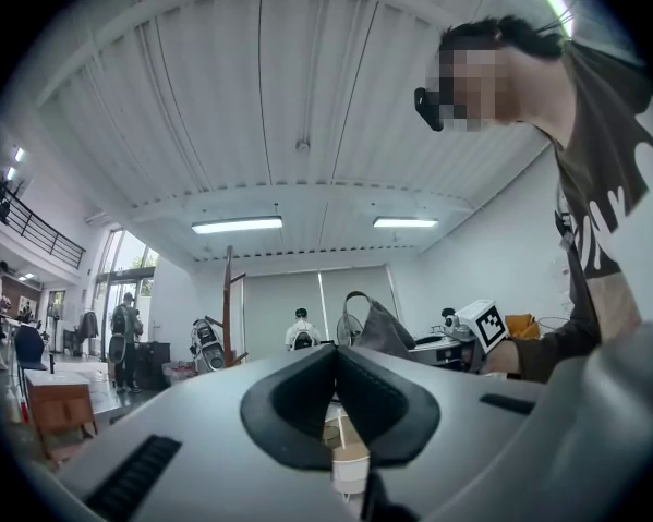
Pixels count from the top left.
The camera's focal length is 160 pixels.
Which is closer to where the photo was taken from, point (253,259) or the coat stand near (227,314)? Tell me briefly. the coat stand near (227,314)
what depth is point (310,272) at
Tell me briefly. 3.90 meters.
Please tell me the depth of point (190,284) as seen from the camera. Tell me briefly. 3.18 meters.
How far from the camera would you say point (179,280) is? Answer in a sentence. That's 3.15 meters.
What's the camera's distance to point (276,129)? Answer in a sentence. That's 1.27 meters.
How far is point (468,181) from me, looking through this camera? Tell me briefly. Close to 2.03 meters.
